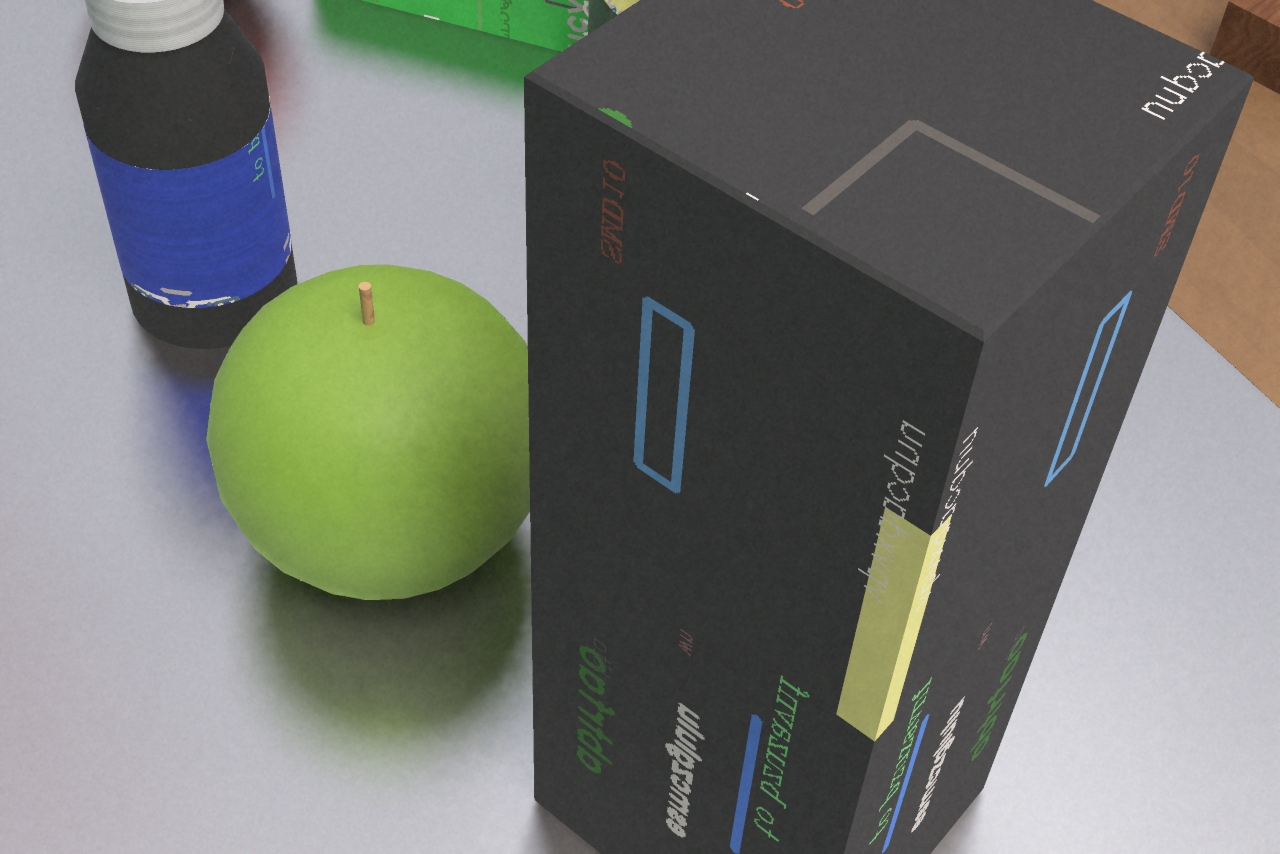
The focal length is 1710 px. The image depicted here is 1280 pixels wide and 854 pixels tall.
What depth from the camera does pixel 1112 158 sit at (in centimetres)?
21.1

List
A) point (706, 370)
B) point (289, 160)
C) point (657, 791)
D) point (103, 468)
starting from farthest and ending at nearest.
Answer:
point (289, 160) > point (103, 468) > point (657, 791) > point (706, 370)

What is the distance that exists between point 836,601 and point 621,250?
5.8 cm

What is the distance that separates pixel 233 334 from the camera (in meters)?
0.440

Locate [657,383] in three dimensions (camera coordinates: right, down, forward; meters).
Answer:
(0.002, -0.006, 0.238)

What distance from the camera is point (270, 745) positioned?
366 mm

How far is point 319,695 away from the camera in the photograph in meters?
0.375

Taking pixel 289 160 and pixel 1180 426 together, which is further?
pixel 289 160

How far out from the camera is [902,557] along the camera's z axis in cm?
22.3

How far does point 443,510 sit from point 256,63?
0.126 m

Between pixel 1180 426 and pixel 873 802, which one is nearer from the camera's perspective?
pixel 873 802

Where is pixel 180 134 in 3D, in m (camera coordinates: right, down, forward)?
(-0.105, -0.067, 0.390)

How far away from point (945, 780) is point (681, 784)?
52 millimetres

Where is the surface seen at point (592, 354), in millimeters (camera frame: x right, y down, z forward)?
(-7, -10, 245)

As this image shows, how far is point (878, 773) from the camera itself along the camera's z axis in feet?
0.883

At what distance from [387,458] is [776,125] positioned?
15.4cm

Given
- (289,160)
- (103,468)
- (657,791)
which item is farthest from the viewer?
(289,160)

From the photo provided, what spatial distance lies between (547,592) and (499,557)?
104 millimetres

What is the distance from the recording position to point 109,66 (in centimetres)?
38.5

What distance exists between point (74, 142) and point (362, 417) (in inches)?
7.91

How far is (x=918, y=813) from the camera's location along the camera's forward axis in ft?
1.041

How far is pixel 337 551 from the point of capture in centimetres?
35.2

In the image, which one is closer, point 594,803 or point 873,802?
point 873,802
